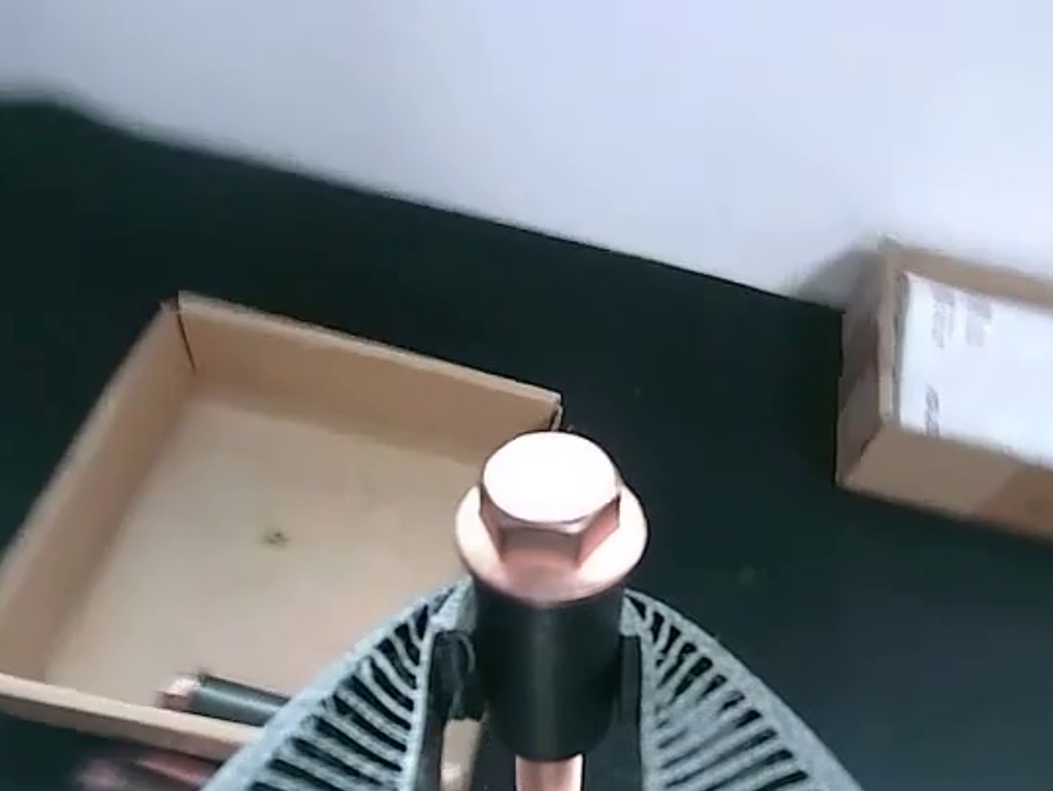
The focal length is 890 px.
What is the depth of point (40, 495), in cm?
35.0
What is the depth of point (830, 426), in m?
0.407
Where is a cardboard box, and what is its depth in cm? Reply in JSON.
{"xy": [250, 501], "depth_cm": 35.4}
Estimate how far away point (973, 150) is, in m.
0.371
